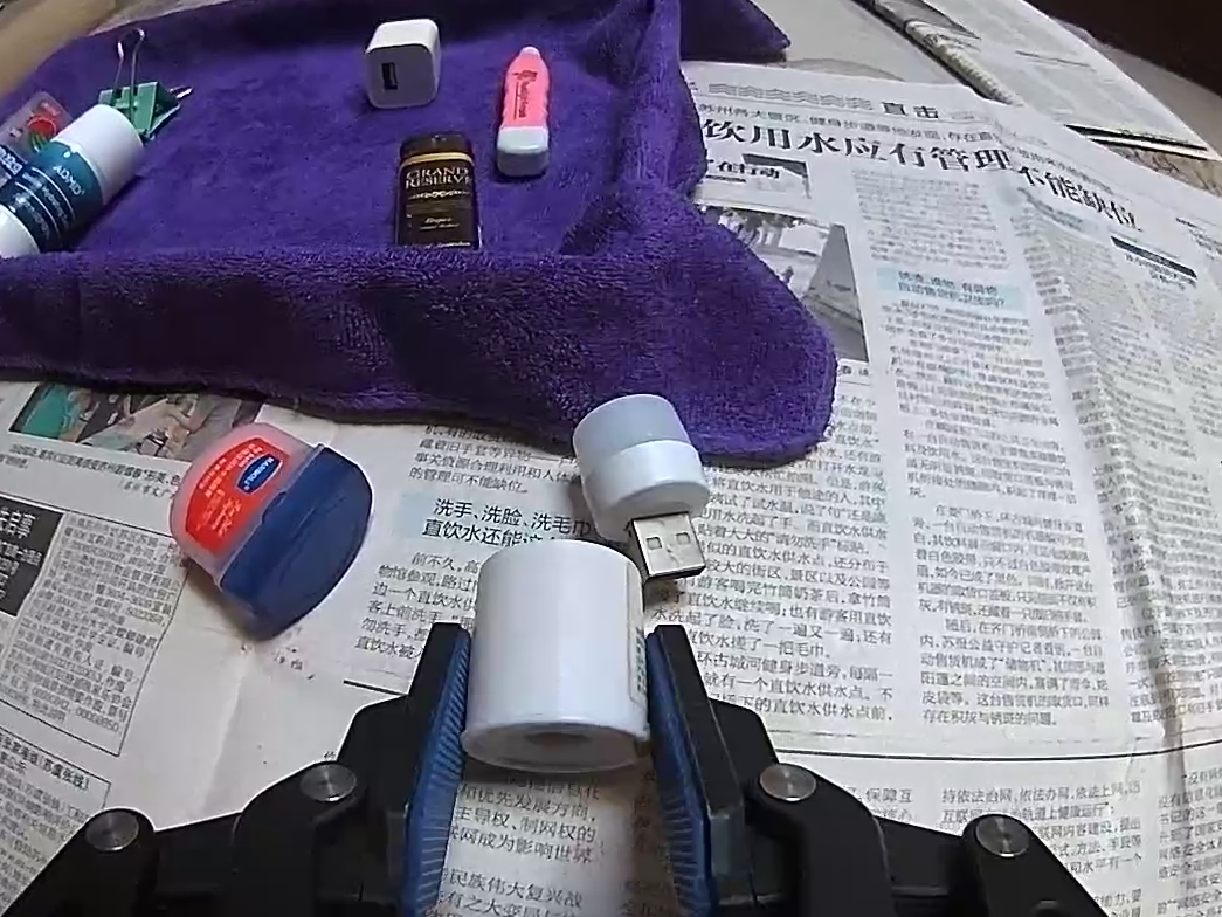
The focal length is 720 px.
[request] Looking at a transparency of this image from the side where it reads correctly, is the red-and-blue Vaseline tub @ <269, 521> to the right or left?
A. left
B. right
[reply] A. left
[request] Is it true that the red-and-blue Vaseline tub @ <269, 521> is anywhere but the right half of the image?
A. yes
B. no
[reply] A. yes
